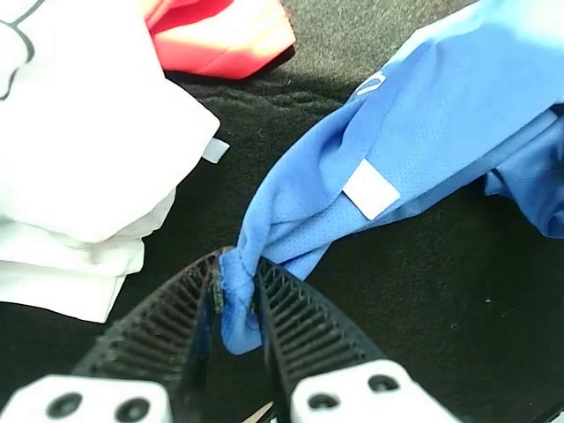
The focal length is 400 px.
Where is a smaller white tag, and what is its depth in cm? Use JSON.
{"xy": [214, 151], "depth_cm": 22.3}
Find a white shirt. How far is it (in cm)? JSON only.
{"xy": [78, 132], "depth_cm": 16.6}
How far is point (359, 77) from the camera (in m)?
0.213
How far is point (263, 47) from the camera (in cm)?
19.2
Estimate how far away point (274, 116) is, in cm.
21.9
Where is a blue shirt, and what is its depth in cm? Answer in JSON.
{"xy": [422, 123], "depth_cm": 13.9}
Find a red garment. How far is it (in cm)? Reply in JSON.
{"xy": [225, 35], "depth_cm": 18.6}
